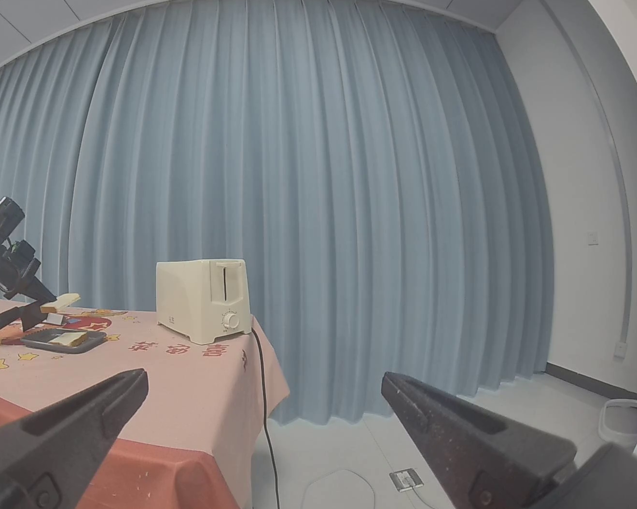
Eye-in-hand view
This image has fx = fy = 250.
* **estimated 3D distance, pixel (241, 130) to pixel (250, 359):** 118 centimeters.
* **farther one between pixel (304, 470) and pixel (307, 119):** Pixel (307, 119).
* **range to pixel (250, 359):** 43 centimeters.
* **more distant of pixel (320, 429) / pixel (469, 257):** Pixel (469, 257).
* **pixel (487, 272) observed depth:** 142 centimeters.
* **distance camera to pixel (241, 130):** 120 centimeters.
